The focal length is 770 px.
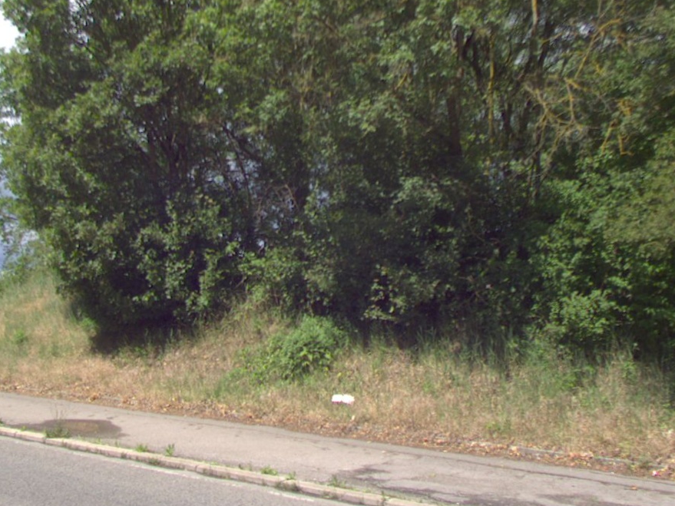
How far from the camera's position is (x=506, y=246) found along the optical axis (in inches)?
440

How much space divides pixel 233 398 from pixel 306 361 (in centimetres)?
117

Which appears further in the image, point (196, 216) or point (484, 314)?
point (196, 216)

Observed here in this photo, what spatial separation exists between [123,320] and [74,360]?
1.23 m

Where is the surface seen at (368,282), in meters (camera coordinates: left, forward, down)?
(-0.40, 10.94, 0.42)

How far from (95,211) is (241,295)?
9.75ft

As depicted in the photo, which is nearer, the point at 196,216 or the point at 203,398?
the point at 203,398

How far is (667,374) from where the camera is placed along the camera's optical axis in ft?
28.7

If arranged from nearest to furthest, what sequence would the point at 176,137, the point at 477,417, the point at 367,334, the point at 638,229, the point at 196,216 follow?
the point at 638,229
the point at 477,417
the point at 367,334
the point at 196,216
the point at 176,137

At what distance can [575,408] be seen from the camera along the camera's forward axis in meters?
8.56

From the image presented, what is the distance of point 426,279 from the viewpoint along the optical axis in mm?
10498

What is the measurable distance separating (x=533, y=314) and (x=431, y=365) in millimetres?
1370

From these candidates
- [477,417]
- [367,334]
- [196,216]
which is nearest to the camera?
[477,417]

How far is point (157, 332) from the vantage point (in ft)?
43.5

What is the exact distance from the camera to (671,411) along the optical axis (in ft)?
26.4

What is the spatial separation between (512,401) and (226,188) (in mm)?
7177

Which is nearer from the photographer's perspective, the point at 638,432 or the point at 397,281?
the point at 638,432

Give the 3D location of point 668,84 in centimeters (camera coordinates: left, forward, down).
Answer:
(-319, 819, -159)

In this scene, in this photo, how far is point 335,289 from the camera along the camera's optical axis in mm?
10994

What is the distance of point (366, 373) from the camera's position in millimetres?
10396

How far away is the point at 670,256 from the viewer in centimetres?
860

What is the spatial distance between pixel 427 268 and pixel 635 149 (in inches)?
111

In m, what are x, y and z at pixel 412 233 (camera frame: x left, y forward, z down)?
(-1.00, 10.98, -0.25)
